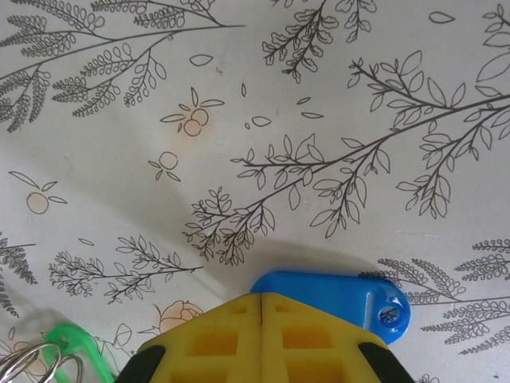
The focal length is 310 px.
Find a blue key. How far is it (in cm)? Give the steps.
Position in the image: (335, 294)
Edge pixels: (279, 271), (410, 320)
Apparent size = sqrt((410 - 279)**2 + (320 - 271)**2) = 140 px
Actual size ~ 4.2 cm
Depth = focal length * actual size / apparent size = 310 * 4.2 / 140 = 9.3 cm
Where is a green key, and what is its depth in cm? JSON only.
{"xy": [76, 345], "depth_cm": 11.8}
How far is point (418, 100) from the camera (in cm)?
7.9
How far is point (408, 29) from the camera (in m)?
0.076
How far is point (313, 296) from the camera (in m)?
0.095
